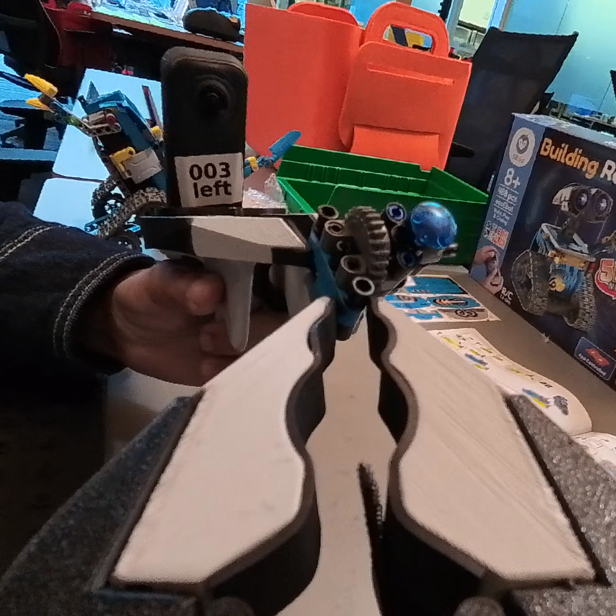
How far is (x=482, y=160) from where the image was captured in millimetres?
1308

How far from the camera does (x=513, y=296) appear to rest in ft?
2.057

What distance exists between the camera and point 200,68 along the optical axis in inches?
10.79

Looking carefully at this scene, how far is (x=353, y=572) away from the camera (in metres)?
0.261

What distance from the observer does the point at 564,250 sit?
54.3 centimetres

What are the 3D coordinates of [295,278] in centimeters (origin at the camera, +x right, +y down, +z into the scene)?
(-0.4, -1.2, 22.7)

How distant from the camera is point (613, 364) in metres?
0.487

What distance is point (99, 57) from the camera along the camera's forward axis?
2941 mm

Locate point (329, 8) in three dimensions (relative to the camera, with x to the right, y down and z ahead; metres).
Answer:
(0.049, -0.529, 0.921)

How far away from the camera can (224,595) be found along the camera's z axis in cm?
6.1

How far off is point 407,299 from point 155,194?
12.17 inches

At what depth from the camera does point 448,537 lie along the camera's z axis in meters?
0.064

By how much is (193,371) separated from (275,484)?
0.232 meters

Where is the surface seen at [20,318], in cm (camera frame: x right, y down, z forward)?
(-16.6, 0.9, 30.7)
